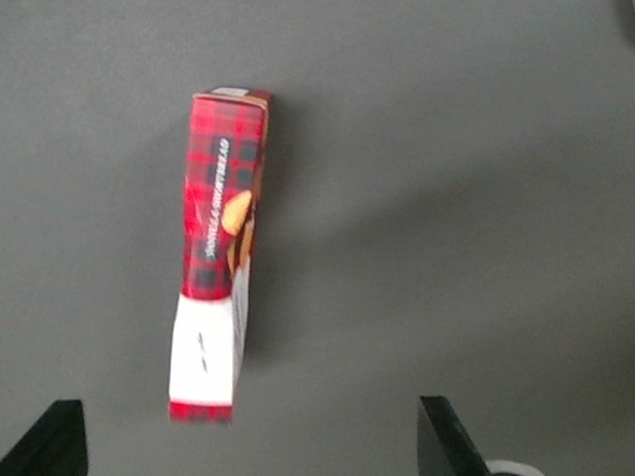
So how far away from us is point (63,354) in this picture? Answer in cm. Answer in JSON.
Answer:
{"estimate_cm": 45.2}
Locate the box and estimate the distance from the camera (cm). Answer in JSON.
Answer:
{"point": [215, 278], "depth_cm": 33.8}
